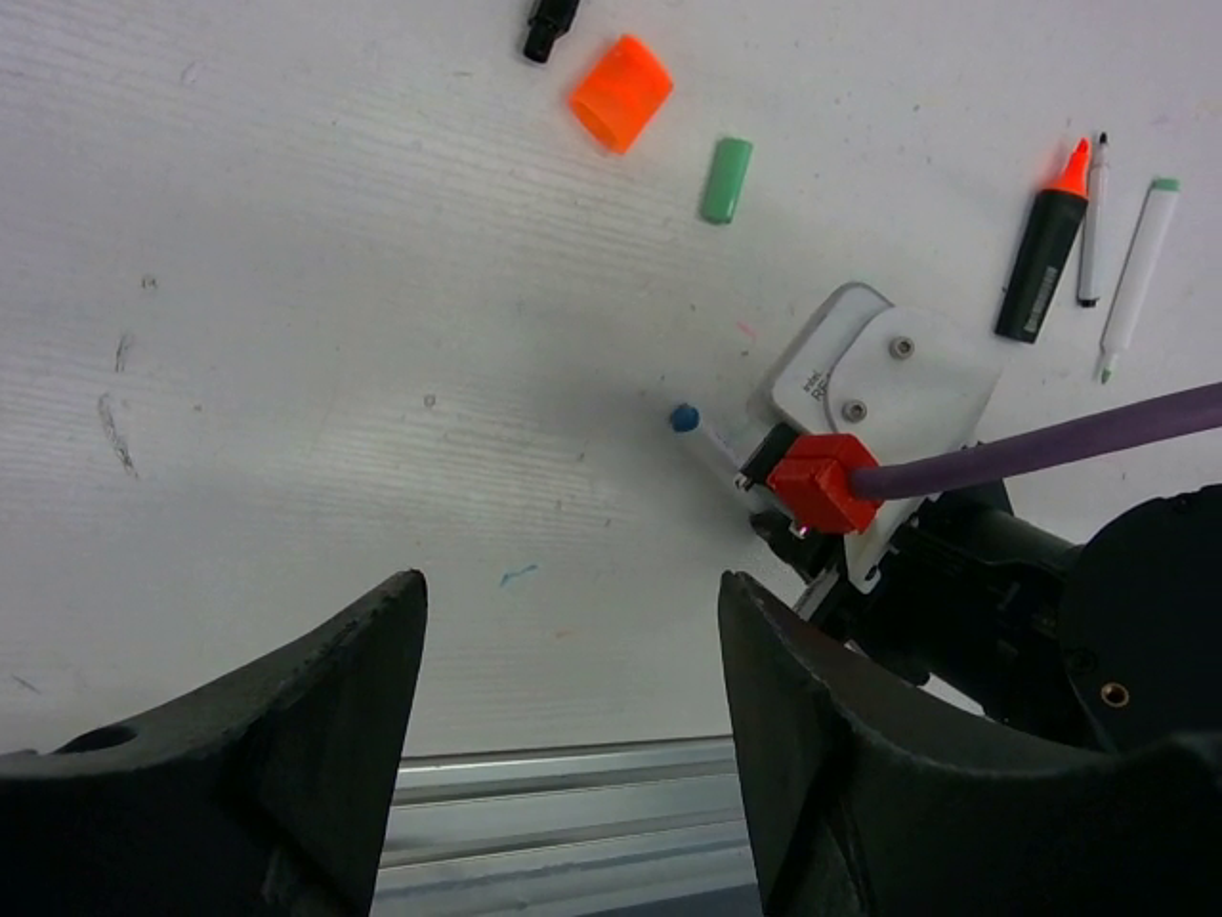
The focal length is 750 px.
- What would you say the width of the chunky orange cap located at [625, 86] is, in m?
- 0.034 m
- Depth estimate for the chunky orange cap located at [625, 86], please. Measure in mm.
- 258 mm
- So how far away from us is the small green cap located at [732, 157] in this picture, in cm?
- 28.8 cm
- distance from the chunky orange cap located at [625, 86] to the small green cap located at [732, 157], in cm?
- 5.3 cm
